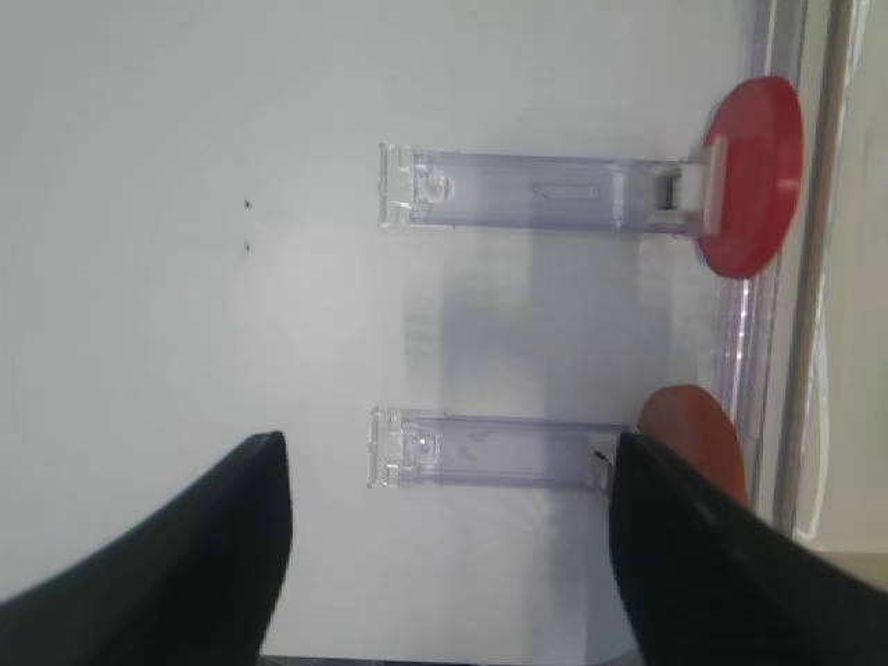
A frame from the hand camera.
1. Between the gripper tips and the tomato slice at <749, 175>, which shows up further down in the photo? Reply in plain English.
In the photo, the gripper tips appear further down.
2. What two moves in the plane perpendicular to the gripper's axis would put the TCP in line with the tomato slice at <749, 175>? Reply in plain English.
The sideways and vertical offset from the gripper's axis to the tomato slice at <749, 175> is 11.6 centimetres to the right and 2.0 centimetres up.
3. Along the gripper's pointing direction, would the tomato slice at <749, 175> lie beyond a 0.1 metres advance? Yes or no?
yes
